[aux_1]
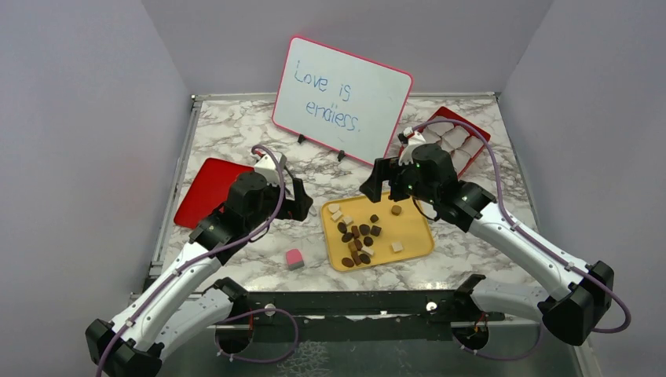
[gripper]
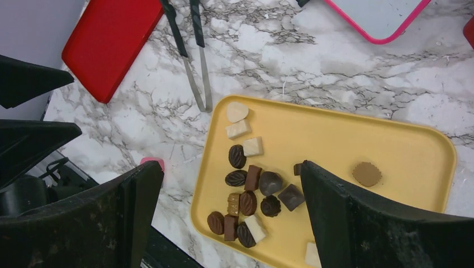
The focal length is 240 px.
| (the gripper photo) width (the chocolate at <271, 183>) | 3.3 centimeters |
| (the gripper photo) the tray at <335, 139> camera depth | 31.5 centimeters |
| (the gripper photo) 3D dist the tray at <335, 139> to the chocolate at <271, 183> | 10.1 centimeters |
